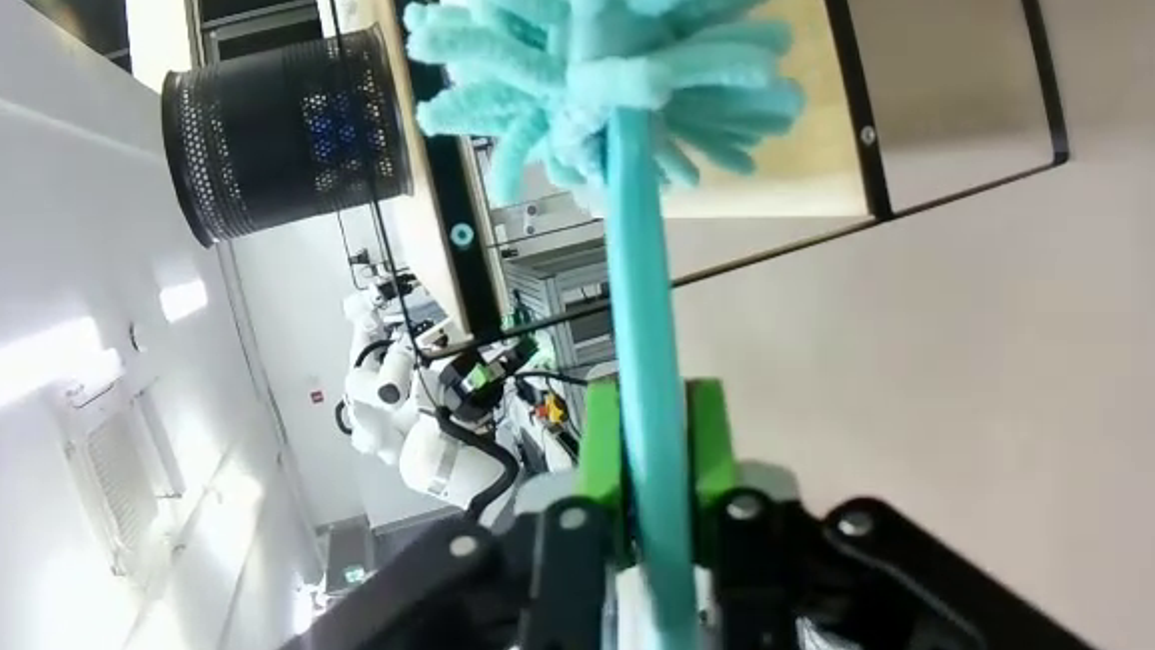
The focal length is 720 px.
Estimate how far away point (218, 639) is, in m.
2.699
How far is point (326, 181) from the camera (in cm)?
30.2
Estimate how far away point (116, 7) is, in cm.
420.4
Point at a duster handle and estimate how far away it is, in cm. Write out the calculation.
Pixel: (642, 275)
Opposite edges: (621, 397), (684, 391)
Apparent size = √((684 − 621)² + (397 − 391)²) = 63 px
Physical size ≈ 1.2 cm
Depth = focal length × physical size ÷ apparent size = 720 × 1.2 ÷ 63 = 13.7 cm
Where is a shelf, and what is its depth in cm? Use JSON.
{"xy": [918, 15], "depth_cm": 44.3}
